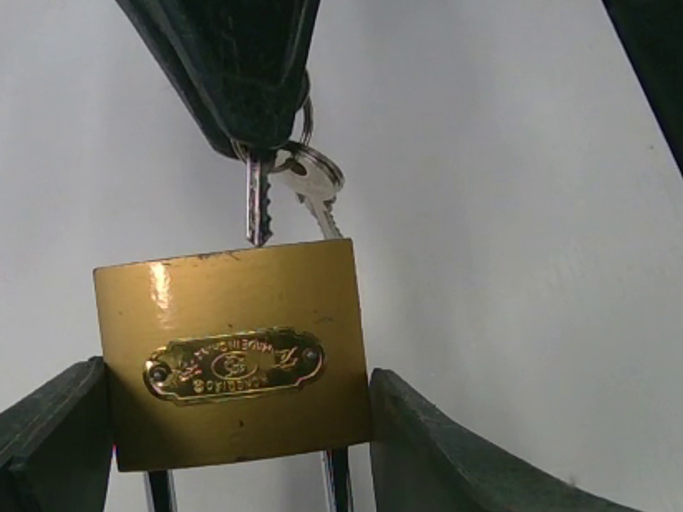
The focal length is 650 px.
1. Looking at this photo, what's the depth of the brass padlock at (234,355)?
0.136 m.
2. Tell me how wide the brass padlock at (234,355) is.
0.054 m.
